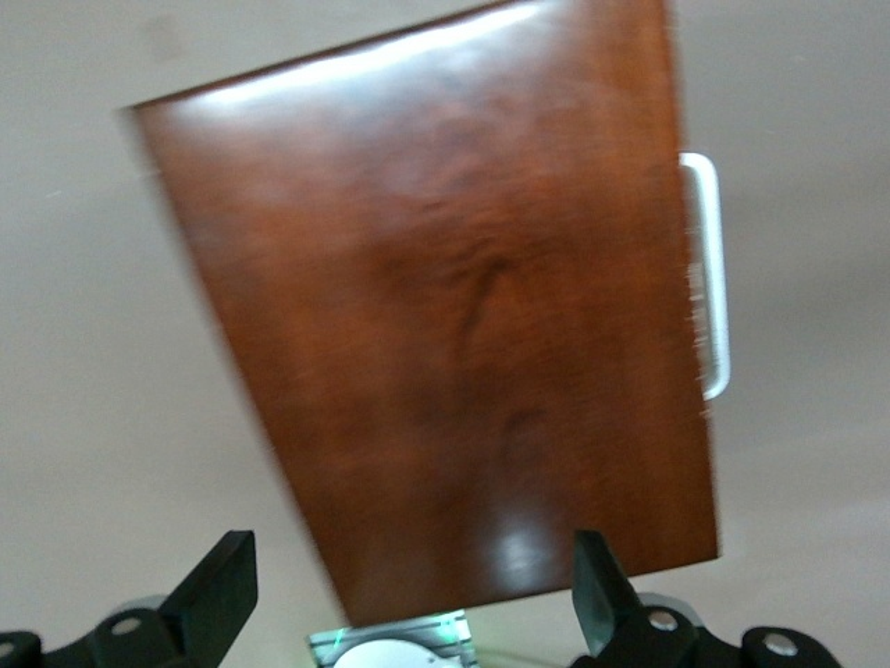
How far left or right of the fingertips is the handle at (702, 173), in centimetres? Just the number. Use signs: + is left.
-22.8

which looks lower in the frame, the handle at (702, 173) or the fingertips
the fingertips

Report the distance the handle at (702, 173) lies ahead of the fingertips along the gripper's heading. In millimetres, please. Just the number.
315

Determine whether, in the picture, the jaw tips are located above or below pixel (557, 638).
above

